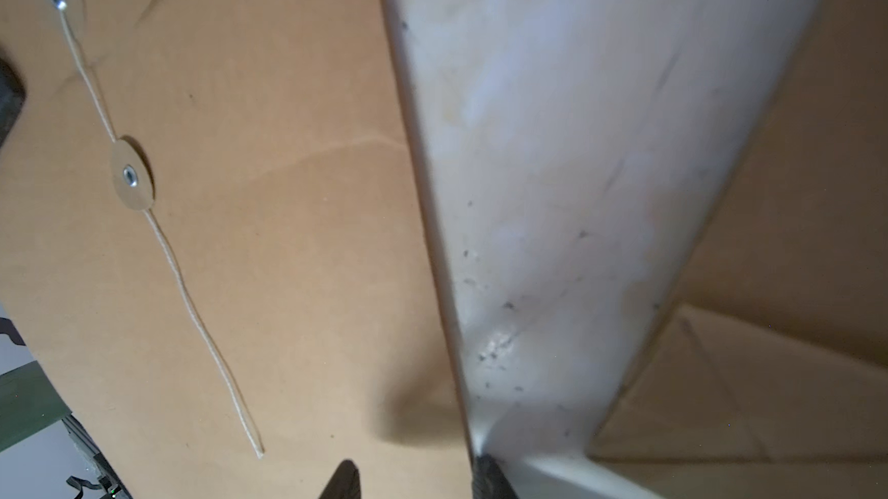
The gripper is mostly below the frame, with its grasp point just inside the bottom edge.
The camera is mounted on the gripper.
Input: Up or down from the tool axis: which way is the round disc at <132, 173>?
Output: up
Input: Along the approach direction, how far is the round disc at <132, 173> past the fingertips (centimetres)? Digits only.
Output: 6.7
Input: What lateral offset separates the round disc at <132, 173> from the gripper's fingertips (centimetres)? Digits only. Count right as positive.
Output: -10.6
